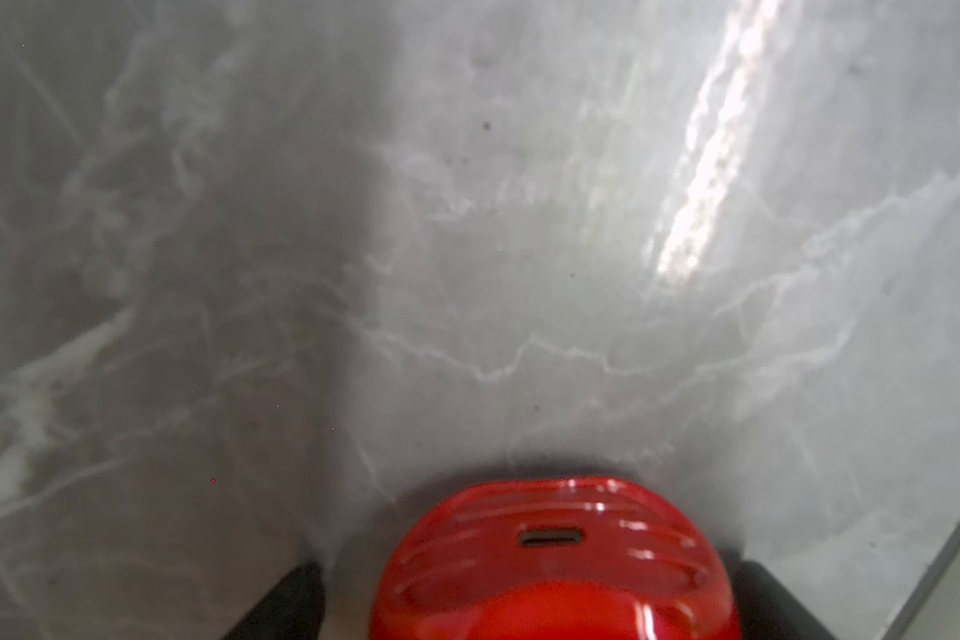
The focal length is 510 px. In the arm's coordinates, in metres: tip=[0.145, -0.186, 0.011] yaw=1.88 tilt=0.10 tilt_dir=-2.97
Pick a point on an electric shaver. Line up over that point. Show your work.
Electric shaver: at (553, 613)
Where the gripper would land: (529, 583)
Gap right in the image: about 0.002 m
Gap up in the image: about 0.023 m (measured parallel to the ground, though from here the point appears below the landing spot)
Image right, in the arm's axes = (cos(yaw), sin(yaw)) = (cos(1.88), sin(1.88)) = (-0.304, 0.953)
Image up, in the arm's axes = (-sin(yaw), cos(yaw)) = (-0.953, -0.304)
Move = gap right * image right + gap up * image up = 0.002 * (-0.304, 0.953) + 0.023 * (-0.953, -0.304) = (-0.023, -0.005) m
Target = tip + move = (0.145, -0.186) + (-0.023, -0.005) = (0.122, -0.191) m
Length of the move = sqrt((-0.023)^2 + (-0.005)^2) = 0.024 m
Lined up before moving (within 0.02 m)? 0.024 >= 0.02, so no
